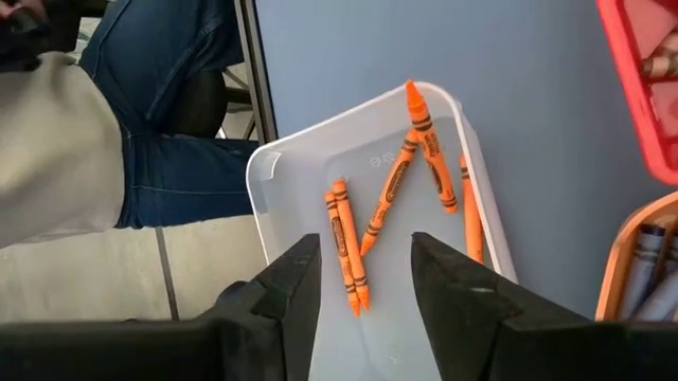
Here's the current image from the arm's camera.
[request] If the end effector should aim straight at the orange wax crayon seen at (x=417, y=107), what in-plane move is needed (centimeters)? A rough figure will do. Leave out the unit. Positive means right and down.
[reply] (2, -4)
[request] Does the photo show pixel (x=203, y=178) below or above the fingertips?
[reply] Above
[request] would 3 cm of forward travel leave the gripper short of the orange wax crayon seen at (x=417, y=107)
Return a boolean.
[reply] True
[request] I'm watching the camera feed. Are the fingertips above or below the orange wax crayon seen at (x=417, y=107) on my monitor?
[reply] Below
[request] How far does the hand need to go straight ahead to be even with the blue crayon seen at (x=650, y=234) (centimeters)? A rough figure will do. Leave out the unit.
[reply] 4
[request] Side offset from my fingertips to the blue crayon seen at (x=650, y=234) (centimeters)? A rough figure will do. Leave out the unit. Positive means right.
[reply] 13
